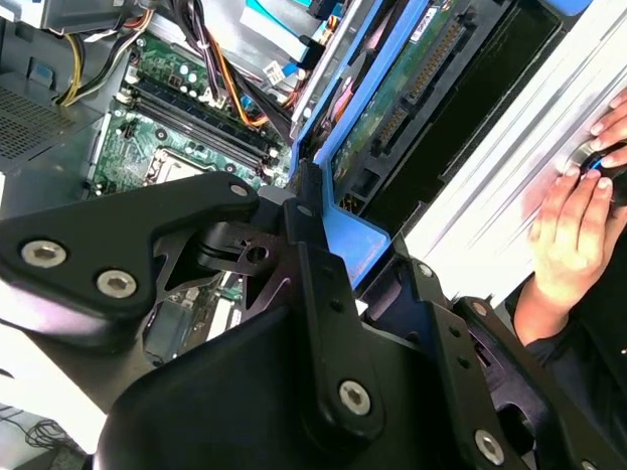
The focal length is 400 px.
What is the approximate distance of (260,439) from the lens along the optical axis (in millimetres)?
58

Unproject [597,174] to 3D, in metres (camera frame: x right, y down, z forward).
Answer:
(0.285, -0.061, 0.395)

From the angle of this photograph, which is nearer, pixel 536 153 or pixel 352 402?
pixel 352 402

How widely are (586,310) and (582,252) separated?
0.727ft

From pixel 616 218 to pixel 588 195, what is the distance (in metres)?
0.038

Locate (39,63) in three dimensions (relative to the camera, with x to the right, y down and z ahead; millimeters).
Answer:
(-260, -162, 372)

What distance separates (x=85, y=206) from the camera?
0.250ft

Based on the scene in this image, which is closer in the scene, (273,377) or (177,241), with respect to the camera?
(273,377)

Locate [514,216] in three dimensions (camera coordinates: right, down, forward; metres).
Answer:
(0.237, -0.021, 0.466)

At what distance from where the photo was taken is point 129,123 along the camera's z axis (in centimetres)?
39.0

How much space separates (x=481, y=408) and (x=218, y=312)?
0.445m

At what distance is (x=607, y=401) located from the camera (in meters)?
0.551

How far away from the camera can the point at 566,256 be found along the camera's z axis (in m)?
0.427

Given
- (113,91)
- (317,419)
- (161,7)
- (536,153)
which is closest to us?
(317,419)

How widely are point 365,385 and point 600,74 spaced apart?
0.455m

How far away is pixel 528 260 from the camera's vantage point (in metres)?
0.500

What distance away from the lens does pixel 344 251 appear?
139 millimetres

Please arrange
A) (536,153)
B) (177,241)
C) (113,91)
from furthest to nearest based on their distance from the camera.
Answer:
(536,153) > (113,91) > (177,241)

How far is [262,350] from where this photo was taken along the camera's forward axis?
0.236 ft

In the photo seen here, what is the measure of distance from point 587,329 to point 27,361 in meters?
0.697

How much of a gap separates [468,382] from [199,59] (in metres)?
0.370

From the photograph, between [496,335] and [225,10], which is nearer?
[496,335]

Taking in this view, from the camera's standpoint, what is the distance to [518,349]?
4.14 inches
